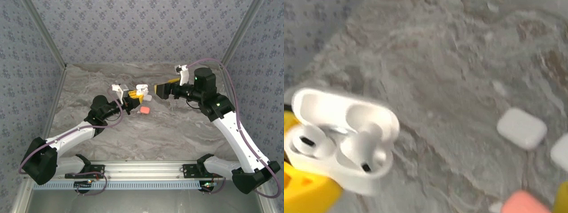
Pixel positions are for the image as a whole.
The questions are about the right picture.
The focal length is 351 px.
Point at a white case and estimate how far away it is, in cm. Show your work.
Position in the image: (521, 128)
Edges: (501, 116), (541, 140)
Size in pixels = sqrt((541 - 501)^2 + (140 - 116)^2) = 47 px
Actual size: about 5.7 cm
Distance from the camera = focal length * actual size / size in pixels = 351 * 5.7 / 47 = 42.6 cm
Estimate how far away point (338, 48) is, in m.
0.79
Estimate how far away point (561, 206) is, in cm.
9.2
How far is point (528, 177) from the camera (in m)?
0.43
